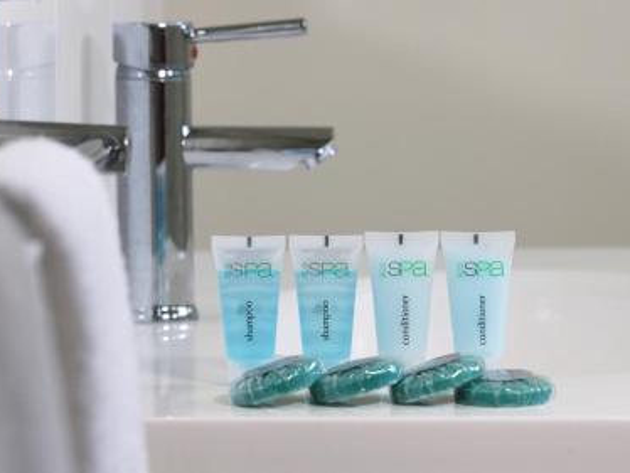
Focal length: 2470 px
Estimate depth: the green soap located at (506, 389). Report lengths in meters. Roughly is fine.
Around 1.28 meters
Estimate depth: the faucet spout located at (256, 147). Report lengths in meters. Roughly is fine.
Around 1.51 meters
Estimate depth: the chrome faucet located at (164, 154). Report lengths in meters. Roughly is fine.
Around 1.56 meters
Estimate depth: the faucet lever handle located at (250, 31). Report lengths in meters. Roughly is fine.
Around 1.60 meters
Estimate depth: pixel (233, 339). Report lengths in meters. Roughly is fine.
Around 1.41 meters
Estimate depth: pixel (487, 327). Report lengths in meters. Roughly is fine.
Around 1.39 meters
